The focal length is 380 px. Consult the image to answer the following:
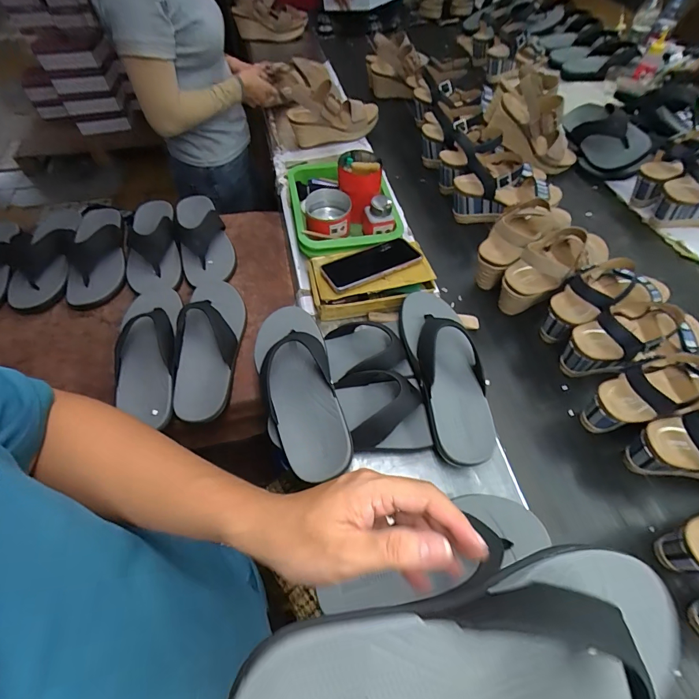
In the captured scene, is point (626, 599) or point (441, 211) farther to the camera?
point (441, 211)

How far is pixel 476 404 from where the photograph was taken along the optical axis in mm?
503

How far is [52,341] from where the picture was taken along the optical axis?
709mm

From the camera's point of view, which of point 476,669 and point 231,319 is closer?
point 476,669

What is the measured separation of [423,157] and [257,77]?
19.16 inches

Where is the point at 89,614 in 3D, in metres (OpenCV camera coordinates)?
(-0.136, 0.139, 0.197)

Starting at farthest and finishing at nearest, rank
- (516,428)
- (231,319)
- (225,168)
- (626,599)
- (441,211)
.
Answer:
(225,168), (441,211), (231,319), (516,428), (626,599)

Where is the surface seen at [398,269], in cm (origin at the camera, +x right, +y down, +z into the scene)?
(8.4, -13.5, 63.6)

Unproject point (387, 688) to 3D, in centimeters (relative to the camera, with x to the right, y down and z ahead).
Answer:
(1.8, 15.7, 17.4)

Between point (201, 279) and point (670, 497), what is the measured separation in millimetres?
850

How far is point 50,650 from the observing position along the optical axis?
0.17 m

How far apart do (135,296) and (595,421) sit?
2.707 feet

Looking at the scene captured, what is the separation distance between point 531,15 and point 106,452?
185.5cm

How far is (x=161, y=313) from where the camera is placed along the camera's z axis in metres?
0.66

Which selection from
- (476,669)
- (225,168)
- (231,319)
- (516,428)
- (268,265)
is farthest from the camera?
(225,168)

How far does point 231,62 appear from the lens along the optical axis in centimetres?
100.2

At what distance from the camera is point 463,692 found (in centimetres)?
18.4

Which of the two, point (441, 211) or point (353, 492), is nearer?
point (353, 492)

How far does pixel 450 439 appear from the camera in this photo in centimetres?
49.6

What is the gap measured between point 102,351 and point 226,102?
66.4 centimetres

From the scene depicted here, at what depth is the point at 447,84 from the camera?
36.45 inches

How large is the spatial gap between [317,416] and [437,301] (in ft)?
0.94

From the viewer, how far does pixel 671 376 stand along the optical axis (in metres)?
0.58
